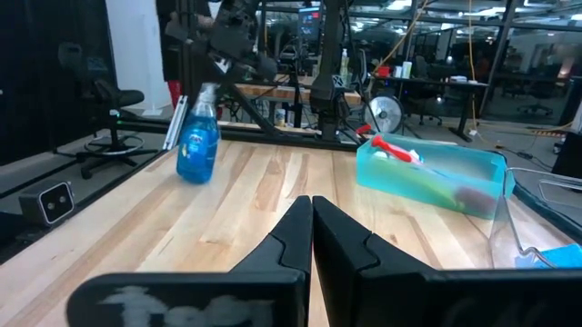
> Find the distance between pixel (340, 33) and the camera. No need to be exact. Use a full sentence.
From the viewpoint of this photo, pixel (340, 33) is 0.7 m away.
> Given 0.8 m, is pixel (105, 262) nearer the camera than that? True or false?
true
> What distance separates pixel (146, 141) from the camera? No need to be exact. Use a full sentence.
Relative to the camera, pixel (146, 141) sits at a depth of 3.0 m.
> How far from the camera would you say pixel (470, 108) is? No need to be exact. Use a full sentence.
The distance from the camera to pixel (470, 108) comes out to 4.4 m.
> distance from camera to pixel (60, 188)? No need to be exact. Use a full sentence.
Relative to the camera, pixel (60, 188) sits at a depth of 0.4 m.
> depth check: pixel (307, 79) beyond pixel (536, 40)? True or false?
false
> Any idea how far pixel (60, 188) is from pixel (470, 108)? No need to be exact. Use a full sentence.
The 3D distance between pixel (60, 188) and pixel (470, 108) comes to 5.0 m.
